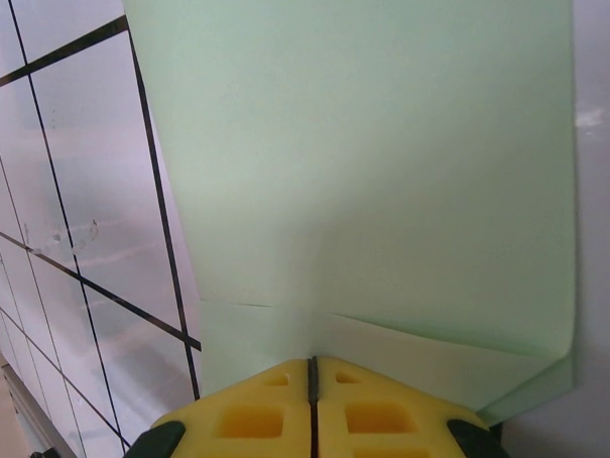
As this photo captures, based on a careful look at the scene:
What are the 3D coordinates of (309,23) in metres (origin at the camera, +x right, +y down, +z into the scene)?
(0.001, -0.037, 0.071)

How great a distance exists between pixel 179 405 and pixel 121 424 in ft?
0.31

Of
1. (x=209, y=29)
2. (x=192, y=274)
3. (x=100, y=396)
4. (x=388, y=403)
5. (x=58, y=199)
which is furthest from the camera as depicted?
(x=100, y=396)

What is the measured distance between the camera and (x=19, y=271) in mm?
304

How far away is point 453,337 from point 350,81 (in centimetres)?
4.7

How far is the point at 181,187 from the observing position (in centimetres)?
11.3

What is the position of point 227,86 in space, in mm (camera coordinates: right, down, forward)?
(-18, -32, 90)

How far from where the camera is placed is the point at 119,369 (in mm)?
198

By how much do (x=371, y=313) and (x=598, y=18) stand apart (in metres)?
0.06

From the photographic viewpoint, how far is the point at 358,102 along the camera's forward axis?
6.9 centimetres

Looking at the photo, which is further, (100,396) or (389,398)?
(100,396)

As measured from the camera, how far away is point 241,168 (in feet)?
0.31

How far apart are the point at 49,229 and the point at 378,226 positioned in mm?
212

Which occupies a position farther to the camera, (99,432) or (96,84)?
(99,432)

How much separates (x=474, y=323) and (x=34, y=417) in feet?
1.81

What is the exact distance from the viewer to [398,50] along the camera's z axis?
0.201 feet

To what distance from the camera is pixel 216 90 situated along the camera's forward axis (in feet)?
0.30

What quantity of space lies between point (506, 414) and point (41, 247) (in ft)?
0.86

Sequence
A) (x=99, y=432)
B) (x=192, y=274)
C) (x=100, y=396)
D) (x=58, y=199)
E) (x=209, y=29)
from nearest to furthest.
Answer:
(x=209, y=29) < (x=192, y=274) < (x=58, y=199) < (x=100, y=396) < (x=99, y=432)

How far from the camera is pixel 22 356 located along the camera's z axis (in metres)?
0.41

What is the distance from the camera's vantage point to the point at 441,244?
0.07 meters

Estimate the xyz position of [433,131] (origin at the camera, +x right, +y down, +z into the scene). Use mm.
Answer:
(20, -15, 61)

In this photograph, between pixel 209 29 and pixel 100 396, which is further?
pixel 100 396
